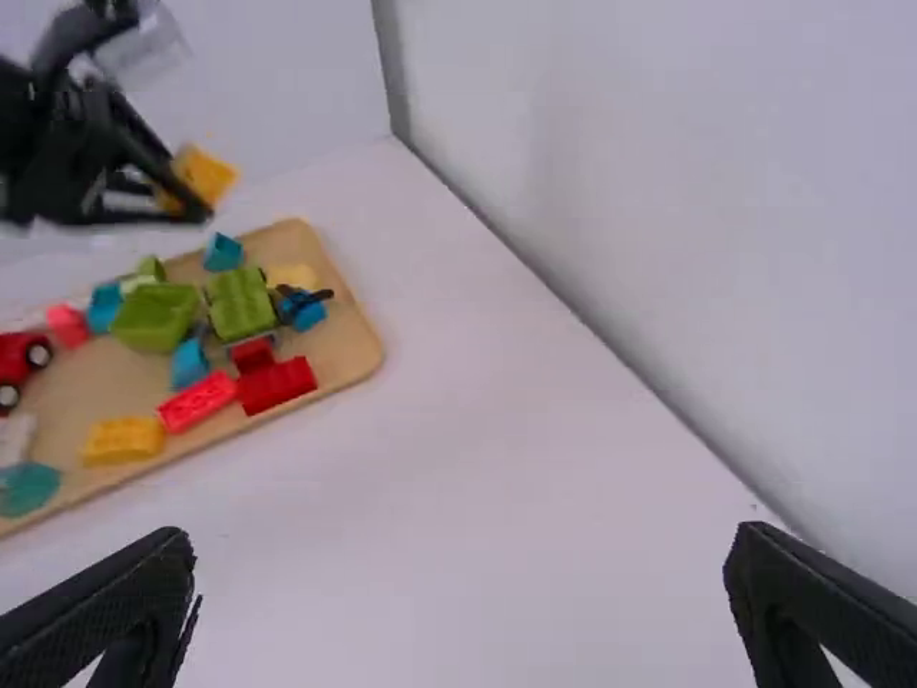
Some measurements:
Question: Am I, at my fingertips, closer than 80cm to the pink-red block at (208, 394)? True or false?
Answer: True.

